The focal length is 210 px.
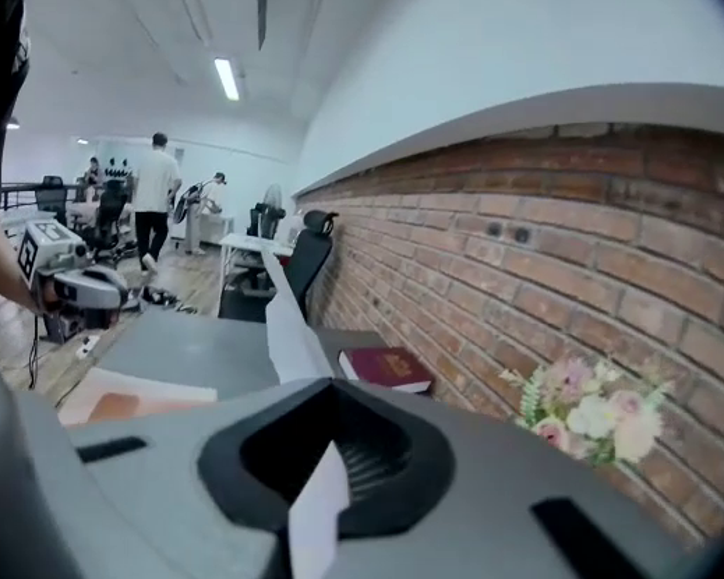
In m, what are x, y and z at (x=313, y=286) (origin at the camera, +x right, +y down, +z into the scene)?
(-0.437, -0.023, 1.838)

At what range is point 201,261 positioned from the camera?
10.093ft

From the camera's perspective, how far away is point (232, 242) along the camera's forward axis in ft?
5.410

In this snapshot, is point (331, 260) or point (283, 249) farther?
point (283, 249)

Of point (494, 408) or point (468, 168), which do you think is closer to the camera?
point (494, 408)

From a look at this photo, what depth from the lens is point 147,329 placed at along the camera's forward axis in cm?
39.3

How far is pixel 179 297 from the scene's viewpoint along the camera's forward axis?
186.0cm

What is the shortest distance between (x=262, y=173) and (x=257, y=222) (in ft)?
3.561

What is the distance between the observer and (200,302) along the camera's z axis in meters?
1.941

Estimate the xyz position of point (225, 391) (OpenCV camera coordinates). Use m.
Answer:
(-0.279, 0.219, 0.363)

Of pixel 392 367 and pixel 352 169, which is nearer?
pixel 392 367

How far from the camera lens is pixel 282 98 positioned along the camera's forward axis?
2.916 metres

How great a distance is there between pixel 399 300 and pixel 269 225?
2640mm

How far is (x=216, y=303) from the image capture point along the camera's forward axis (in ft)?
6.653

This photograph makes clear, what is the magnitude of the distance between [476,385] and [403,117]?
826mm

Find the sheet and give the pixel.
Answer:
[315,521]

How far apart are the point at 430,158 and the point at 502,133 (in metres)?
0.318

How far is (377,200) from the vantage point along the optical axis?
1.000m
